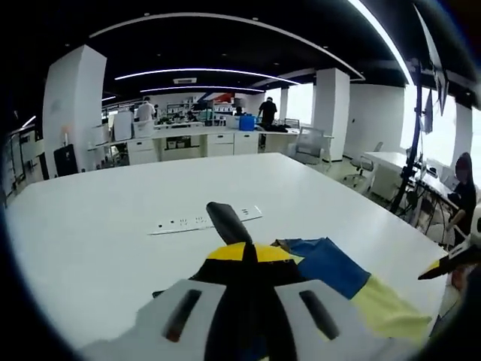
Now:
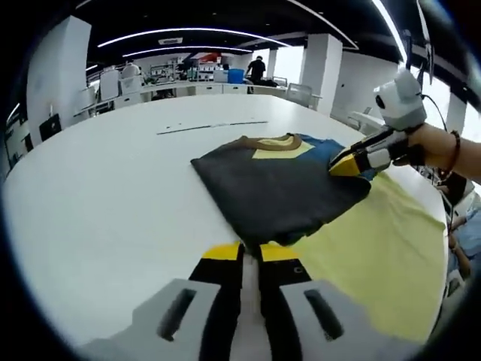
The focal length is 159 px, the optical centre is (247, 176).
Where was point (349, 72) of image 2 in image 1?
[359, 105]
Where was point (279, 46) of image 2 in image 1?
[289, 84]
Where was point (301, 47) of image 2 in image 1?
[311, 84]
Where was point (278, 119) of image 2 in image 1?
[275, 208]
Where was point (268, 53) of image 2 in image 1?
[280, 92]
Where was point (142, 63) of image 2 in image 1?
[159, 100]
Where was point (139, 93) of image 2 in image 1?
[151, 138]
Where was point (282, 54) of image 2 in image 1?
[293, 93]
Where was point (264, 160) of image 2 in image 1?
hidden
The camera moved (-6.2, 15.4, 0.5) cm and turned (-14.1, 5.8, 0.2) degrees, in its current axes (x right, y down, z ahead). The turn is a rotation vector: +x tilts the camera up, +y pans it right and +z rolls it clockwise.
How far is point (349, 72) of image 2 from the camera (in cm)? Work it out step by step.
Match in image 1: (359, 105)
Lens distortion: too large to triangulate
Depth ≈ 343.1 cm
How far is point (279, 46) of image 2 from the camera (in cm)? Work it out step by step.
Match in image 1: (289, 84)
Lens distortion: too large to triangulate
Depth ≈ 468.5 cm
